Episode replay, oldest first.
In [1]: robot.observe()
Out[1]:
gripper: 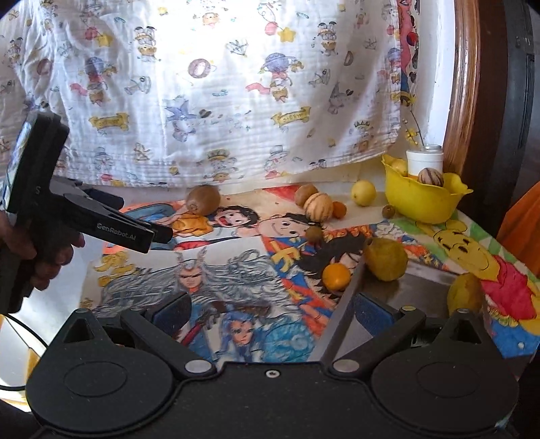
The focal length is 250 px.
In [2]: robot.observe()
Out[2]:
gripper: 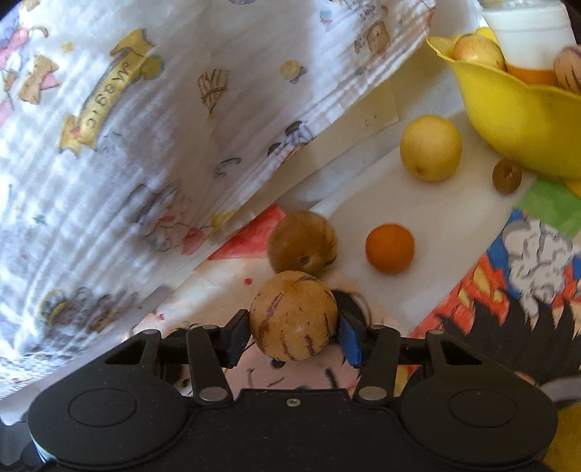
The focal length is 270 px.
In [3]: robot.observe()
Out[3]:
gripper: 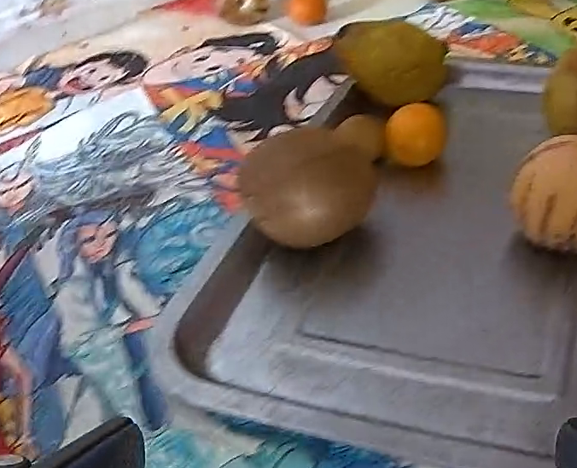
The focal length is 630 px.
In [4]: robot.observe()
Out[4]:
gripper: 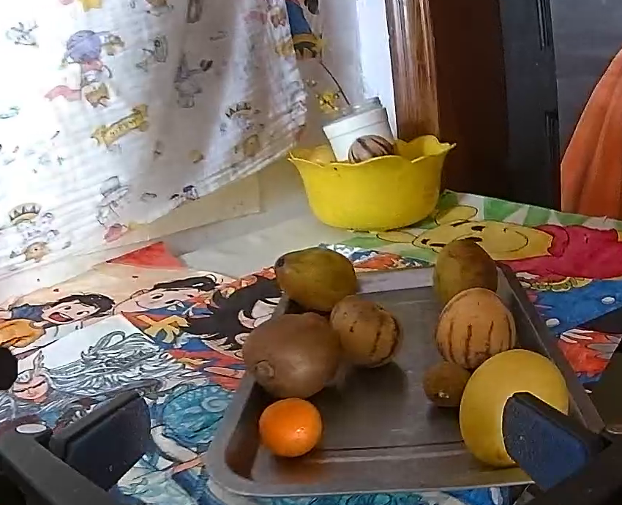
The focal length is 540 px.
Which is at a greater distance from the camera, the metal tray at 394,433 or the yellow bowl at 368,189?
The yellow bowl is more distant.
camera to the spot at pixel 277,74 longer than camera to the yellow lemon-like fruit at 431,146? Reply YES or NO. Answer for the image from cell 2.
NO.
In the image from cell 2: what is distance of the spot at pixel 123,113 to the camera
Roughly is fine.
Close to 10 cm.
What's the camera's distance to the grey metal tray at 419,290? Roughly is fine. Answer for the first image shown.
Somewhere near 30 cm.
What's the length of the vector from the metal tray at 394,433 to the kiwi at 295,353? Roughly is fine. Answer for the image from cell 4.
roughly 8 cm
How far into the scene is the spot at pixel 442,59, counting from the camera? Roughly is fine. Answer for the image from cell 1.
Maybe 43 cm.
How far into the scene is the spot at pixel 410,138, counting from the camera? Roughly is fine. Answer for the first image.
I'd say 50 cm.
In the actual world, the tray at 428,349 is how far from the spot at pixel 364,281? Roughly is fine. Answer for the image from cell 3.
About 5 cm, straight-line.
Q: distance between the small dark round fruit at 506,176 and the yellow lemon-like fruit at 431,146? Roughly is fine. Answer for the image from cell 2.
My estimate is 7 cm.
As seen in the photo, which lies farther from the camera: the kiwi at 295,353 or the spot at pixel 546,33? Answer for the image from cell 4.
Farther: the spot at pixel 546,33
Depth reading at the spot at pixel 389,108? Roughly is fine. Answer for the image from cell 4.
It's 82 cm away.
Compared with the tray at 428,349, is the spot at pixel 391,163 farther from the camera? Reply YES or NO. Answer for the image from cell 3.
YES.
